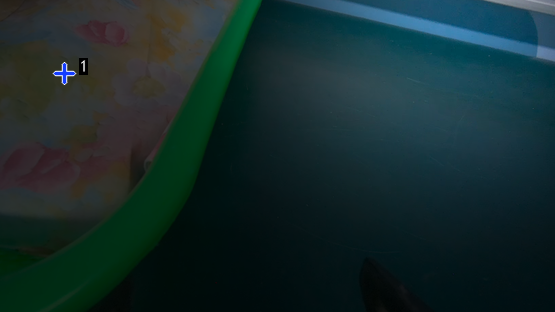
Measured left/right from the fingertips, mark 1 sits ten centimetres to the left.
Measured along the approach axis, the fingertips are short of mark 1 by seven centimetres.
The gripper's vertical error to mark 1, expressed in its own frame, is five centimetres up.
